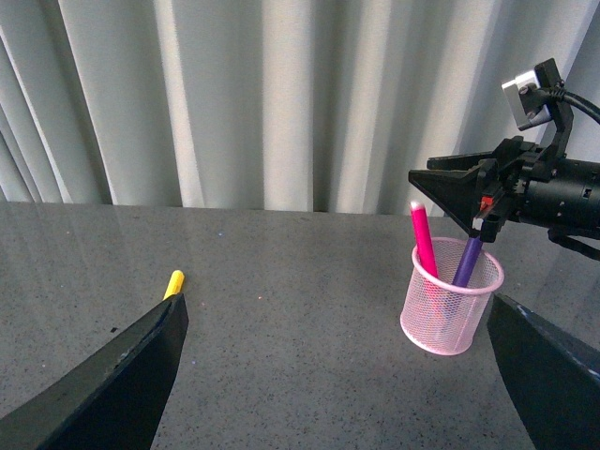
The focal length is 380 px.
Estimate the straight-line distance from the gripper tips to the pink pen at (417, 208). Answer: roughly 281 mm
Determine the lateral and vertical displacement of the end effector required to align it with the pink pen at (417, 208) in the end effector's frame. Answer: The gripper should go 105 mm right and 92 mm down.
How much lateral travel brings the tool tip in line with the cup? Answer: 134 mm right or so.
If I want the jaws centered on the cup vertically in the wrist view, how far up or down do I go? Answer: Approximately 194 mm down.
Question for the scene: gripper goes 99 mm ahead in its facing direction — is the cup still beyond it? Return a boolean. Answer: true
